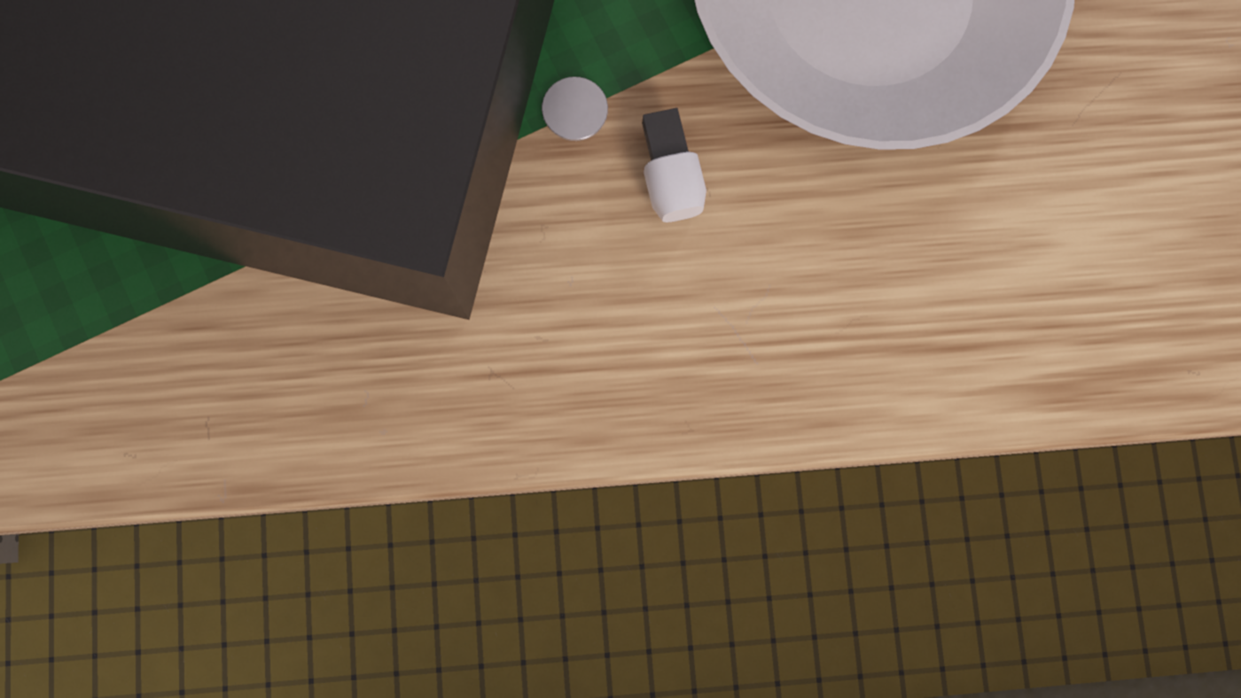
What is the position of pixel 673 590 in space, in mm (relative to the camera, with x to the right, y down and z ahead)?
(53, 240, 1069)

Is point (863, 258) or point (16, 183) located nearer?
point (16, 183)

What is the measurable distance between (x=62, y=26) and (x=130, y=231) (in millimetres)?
74

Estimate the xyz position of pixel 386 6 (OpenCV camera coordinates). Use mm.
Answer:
(-72, -105, 331)

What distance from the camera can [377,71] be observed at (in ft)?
1.073

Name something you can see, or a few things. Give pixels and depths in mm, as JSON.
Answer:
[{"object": "plug", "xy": [672, 168], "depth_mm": 381}]

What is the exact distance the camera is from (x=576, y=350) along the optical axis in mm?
389

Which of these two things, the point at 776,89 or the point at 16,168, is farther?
the point at 776,89

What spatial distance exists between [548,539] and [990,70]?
0.766m

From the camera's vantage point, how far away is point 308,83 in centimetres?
32.6

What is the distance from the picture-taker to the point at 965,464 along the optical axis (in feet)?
3.600

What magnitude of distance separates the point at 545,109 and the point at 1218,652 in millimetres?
1003

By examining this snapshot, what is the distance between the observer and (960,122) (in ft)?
1.263

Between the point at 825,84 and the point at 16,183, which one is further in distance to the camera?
the point at 825,84

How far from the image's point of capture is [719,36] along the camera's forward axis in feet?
1.266

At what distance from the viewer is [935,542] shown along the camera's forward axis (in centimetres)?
108.4

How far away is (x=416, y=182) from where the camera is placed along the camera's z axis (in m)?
0.322

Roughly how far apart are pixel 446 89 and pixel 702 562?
813 mm
